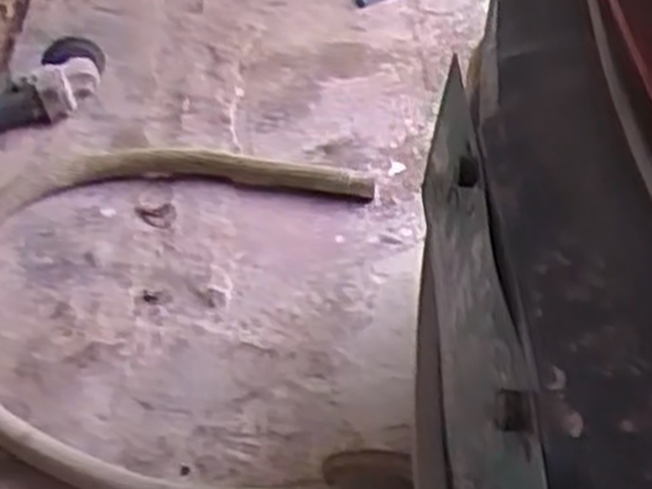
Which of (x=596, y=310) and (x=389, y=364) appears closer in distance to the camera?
(x=596, y=310)

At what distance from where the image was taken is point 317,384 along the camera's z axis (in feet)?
3.90

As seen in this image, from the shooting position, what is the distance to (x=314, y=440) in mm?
1140

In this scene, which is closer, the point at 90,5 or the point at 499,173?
the point at 499,173

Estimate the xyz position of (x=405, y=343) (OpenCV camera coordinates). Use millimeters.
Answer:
(103, 129, 1288)

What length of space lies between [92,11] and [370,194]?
0.87 meters

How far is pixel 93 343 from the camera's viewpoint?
1250 mm

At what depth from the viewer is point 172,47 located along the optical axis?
192.4cm

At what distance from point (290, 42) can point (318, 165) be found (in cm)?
40.5

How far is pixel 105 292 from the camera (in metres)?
1.33

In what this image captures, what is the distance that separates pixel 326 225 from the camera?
1438 millimetres

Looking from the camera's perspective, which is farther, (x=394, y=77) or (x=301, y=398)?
(x=394, y=77)

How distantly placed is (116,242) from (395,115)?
0.50m

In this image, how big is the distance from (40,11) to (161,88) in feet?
1.54

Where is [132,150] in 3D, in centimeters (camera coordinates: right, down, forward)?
(-29.2, -14.4, 156.0)

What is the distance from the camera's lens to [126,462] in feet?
3.68

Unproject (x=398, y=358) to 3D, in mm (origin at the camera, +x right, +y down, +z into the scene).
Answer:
(91, 142, 1233)

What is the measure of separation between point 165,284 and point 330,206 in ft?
0.88

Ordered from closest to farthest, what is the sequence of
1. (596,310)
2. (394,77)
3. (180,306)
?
(596,310), (180,306), (394,77)

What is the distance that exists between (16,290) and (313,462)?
19.40 inches

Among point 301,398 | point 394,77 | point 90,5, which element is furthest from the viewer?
point 90,5

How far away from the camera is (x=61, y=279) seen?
136.0 cm

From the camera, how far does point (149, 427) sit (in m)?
1.16
